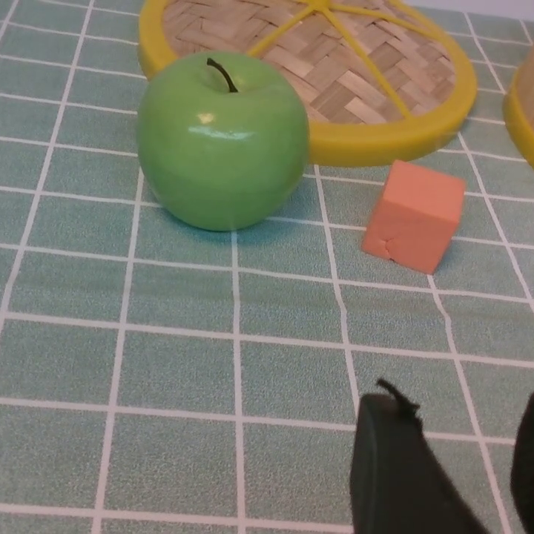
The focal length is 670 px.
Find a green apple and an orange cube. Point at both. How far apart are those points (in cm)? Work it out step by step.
Green apple: at (220, 113), depth ≈ 28.1 cm
Orange cube: at (418, 210), depth ≈ 30.8 cm
Offset across the image ≈ 9.9 cm
Depth offset = 30.8 - 28.1 = 2.7 cm
Straight-line distance = √(offset across the image² + depth offset²) = √(9.9² + 2.7²) = 10.3 cm
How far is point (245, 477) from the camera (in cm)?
23.7
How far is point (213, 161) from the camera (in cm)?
28.3
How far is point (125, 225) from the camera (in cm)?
31.7
